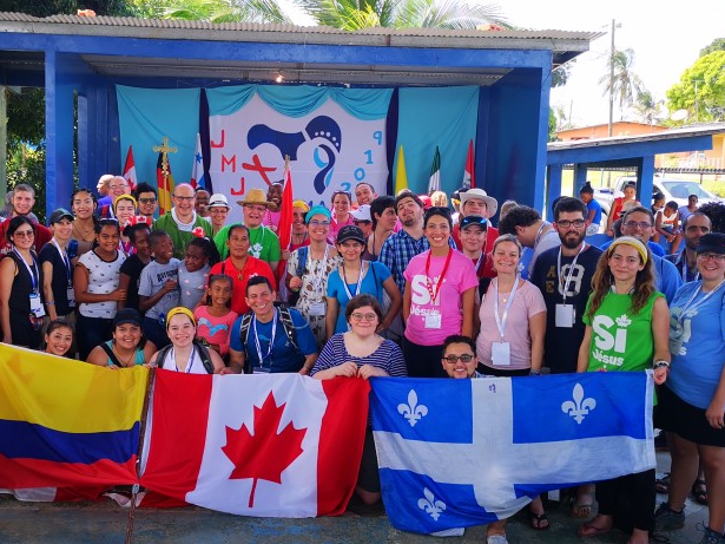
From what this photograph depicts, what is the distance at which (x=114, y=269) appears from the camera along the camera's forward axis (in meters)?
5.53

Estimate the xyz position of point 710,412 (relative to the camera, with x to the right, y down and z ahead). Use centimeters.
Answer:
(177, 72, 418)

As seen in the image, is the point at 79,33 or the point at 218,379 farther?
the point at 79,33

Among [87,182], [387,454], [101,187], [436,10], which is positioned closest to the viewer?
[387,454]

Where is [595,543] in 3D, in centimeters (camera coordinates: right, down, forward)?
(125, 146, 436)

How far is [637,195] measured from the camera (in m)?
12.3

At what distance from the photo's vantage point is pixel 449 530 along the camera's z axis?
4287 millimetres

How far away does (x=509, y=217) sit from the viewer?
5461 millimetres

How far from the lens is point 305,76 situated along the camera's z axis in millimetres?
11642

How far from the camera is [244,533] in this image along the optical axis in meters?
4.24

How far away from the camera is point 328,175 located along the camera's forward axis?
38.2ft

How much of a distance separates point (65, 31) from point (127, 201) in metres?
3.61

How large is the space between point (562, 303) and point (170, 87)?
28.3 feet

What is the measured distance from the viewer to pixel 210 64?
10.9 meters

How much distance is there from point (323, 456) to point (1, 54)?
8.57 m

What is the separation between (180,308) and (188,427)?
28.0 inches

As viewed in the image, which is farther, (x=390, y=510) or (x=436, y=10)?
(x=436, y=10)

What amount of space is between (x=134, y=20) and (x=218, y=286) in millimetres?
4999

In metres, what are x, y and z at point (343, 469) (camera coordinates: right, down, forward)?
(-0.11, 1.14, 4.52)

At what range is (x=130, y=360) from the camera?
4.77m

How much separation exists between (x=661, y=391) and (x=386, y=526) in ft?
5.55

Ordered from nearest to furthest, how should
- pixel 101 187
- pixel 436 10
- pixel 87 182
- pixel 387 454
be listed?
pixel 387 454 → pixel 101 187 → pixel 87 182 → pixel 436 10

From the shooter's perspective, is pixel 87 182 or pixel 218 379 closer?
pixel 218 379
